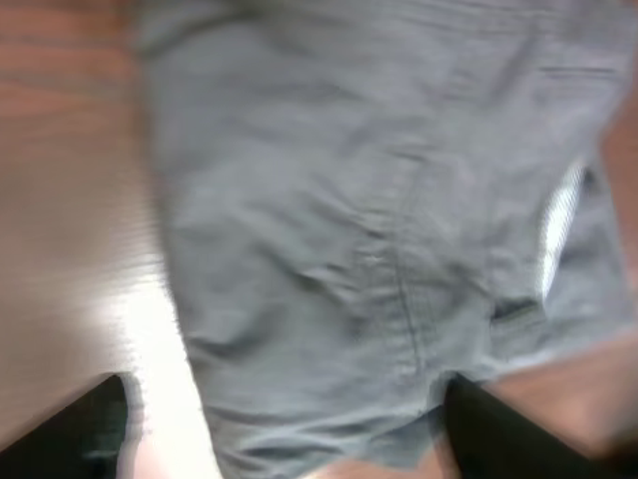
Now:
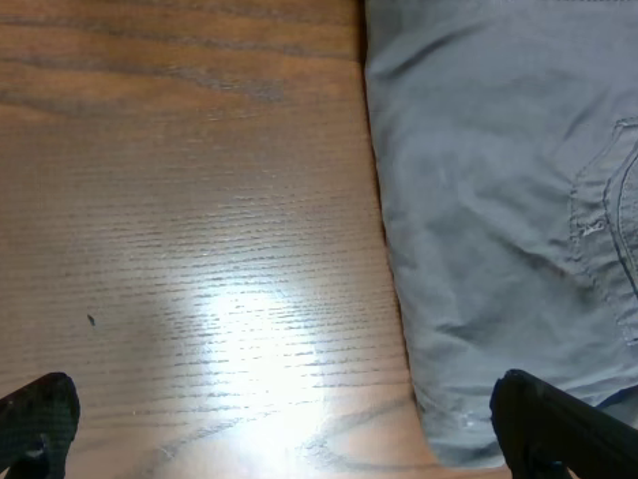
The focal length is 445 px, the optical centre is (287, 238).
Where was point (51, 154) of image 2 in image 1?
out of view
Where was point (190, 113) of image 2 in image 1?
[29, 120]
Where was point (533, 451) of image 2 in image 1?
on the gripper
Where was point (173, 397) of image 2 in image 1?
hidden
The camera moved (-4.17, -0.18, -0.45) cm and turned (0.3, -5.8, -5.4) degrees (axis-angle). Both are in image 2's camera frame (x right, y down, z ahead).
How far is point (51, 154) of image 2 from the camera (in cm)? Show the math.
Same point in image 1: out of view, so can't triangulate
Depth: about 20.1 cm
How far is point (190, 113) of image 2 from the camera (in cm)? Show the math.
Same point in image 1: (29, 120)
Lens distortion: small
Without the rotation = (29, 120) rotated by (-0.3, 5.8, 5.4) degrees = (98, 108)
Shift in x = 98 - 190 = -92 px
Pixels from centre = 98 - 287 = -189 px
Depth = (focal length * move right - pixels from centre * move ahead) / shift = (445 * (-4.17) - (-189) * (-0.45)) / (-92) = (-1855.65 - 85.05) / (-92) = -1940.7 / (-92) = 21.1 cm
